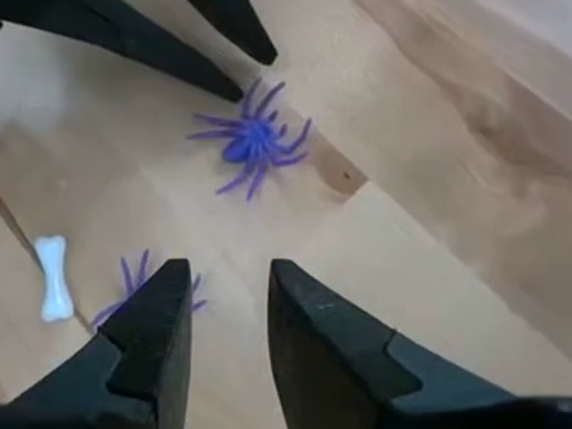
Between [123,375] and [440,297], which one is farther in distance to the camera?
[440,297]

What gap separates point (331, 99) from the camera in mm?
158

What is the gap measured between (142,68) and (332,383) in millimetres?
124

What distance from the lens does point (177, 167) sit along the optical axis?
159 millimetres

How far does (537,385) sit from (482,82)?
76 millimetres

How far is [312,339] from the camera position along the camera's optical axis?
82 mm

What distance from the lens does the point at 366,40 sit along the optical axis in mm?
160

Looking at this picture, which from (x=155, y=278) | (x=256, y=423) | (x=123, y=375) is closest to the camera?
(x=123, y=375)

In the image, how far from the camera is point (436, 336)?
0.14 meters

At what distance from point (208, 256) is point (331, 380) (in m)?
0.08

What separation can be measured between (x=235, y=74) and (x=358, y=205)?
0.172 ft

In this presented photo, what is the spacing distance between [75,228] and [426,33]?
0.376 ft

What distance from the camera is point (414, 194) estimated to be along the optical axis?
15.1 centimetres

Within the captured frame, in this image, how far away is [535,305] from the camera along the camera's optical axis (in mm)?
144

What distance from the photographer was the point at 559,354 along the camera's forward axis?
0.14 metres

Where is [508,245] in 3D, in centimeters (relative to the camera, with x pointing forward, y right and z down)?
(14.7, 5.3, 0.8)

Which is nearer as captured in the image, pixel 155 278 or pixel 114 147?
pixel 155 278

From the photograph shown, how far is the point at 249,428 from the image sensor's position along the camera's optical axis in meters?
0.14

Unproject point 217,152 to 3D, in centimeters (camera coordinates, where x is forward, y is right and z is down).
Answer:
(15.9, -2.0, -1.8)

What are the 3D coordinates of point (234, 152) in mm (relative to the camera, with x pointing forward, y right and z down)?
(158, -15, -18)

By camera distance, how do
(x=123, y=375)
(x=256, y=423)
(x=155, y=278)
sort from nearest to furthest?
(x=123, y=375) < (x=155, y=278) < (x=256, y=423)

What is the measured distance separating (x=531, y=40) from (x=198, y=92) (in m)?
0.09
